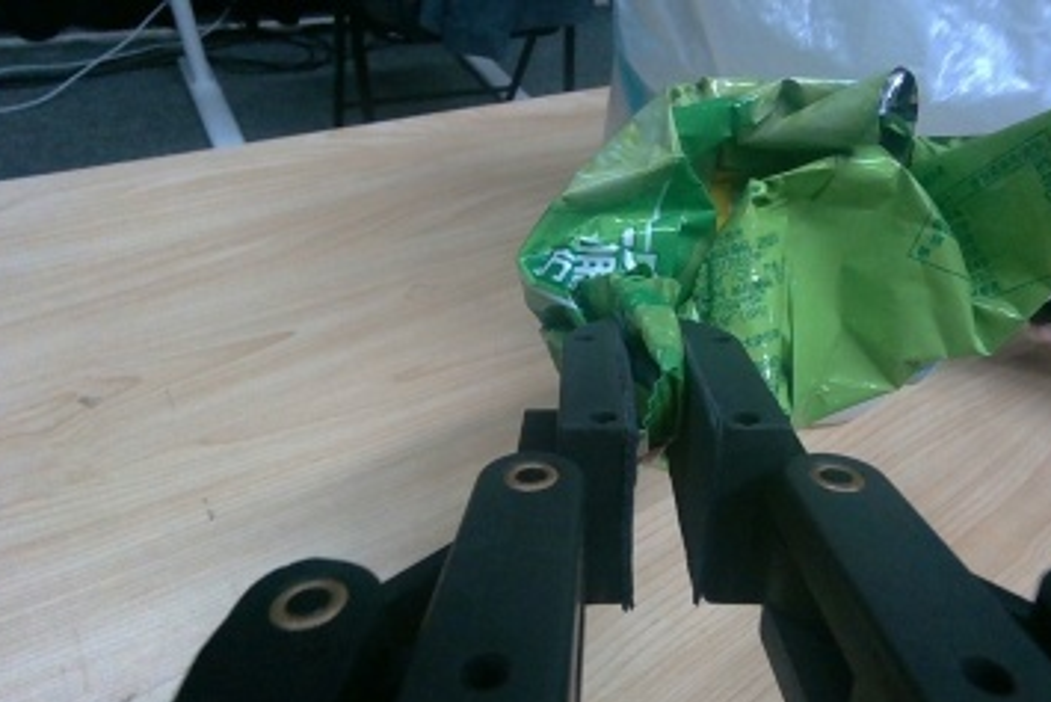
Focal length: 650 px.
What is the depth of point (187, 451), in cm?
28.6
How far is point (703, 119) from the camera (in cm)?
13.0
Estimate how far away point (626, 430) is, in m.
0.078
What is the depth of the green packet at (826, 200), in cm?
13.2
